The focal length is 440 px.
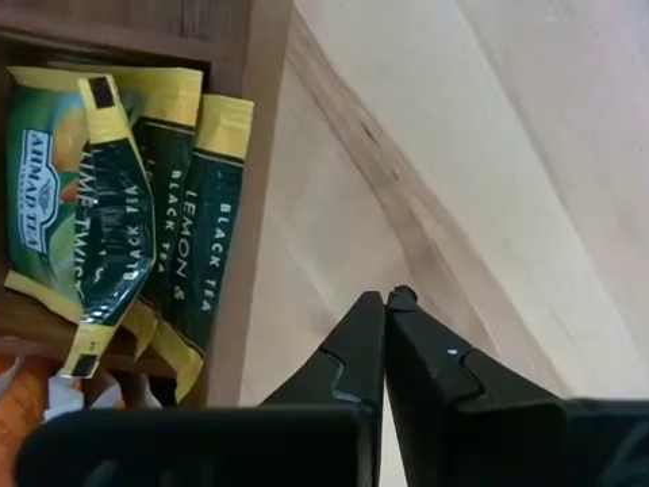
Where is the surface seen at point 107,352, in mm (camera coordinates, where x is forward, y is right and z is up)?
(106, -51, -26)

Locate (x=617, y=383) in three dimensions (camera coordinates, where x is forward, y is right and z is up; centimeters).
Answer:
(15.9, 11.1, -5.3)

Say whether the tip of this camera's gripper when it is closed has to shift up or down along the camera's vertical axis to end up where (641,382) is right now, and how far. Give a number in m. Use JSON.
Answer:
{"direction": "down", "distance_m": 0.034}

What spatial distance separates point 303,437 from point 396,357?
0.190 ft

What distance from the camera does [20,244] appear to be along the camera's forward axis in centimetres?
12.7

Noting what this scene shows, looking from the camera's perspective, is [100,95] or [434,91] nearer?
[100,95]

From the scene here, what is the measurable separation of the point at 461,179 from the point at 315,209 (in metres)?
0.051

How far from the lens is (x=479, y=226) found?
5.93 inches

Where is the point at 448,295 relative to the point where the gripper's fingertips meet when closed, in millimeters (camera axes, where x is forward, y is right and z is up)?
(48, 28, -1)

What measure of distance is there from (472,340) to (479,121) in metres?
0.078

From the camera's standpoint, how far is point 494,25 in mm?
137

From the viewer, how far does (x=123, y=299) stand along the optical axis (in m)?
0.098

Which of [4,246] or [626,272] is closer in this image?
[4,246]

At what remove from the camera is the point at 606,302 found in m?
0.153

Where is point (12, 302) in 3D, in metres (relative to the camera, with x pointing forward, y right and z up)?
(0.127, -0.087, -0.017)

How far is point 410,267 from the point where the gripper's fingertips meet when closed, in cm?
4.9

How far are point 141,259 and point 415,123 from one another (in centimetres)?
9.5

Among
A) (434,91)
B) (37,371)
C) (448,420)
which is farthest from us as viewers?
(434,91)

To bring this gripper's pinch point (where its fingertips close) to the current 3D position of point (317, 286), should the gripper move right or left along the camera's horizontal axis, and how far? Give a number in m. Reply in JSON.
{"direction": "left", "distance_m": 0.019}

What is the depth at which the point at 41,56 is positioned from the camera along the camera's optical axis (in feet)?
0.390

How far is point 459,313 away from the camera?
15.7 cm

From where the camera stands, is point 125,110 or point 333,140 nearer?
point 125,110

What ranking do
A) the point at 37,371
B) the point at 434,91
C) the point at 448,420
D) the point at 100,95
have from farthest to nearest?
1. the point at 434,91
2. the point at 37,371
3. the point at 100,95
4. the point at 448,420

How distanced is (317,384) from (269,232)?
96 millimetres

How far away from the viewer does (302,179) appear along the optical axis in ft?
0.493

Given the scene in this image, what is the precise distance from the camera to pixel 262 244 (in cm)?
15.6
